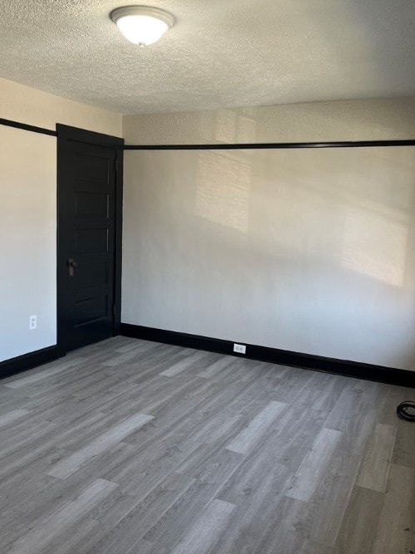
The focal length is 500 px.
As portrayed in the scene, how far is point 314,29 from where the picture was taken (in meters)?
2.72

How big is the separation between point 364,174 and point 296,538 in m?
3.13

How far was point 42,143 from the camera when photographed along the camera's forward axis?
448cm

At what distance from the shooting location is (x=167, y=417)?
3669 mm

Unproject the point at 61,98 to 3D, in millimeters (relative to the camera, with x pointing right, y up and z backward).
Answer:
(-1362, 1659, -4627)

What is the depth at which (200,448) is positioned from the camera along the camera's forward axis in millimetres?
3229

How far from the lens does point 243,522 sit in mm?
2488

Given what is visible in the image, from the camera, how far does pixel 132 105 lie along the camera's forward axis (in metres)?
4.95

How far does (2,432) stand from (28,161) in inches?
90.5

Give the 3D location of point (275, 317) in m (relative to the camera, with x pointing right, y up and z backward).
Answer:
(0.67, -0.40, -4.97)

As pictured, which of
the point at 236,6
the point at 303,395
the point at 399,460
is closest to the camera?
the point at 236,6

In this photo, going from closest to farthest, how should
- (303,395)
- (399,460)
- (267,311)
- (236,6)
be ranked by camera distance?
1. (236,6)
2. (399,460)
3. (303,395)
4. (267,311)

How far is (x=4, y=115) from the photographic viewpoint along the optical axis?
408cm

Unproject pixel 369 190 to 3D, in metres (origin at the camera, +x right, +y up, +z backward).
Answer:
(1.43, 0.76, -4.44)

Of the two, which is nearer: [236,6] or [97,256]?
[236,6]

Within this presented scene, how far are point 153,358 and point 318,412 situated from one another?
1841 millimetres

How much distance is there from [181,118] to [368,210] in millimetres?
2142

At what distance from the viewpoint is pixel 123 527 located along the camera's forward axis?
241cm

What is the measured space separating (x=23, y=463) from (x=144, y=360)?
208 cm

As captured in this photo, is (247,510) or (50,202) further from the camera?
(50,202)

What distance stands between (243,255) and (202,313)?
798 mm

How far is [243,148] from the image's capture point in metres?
4.91
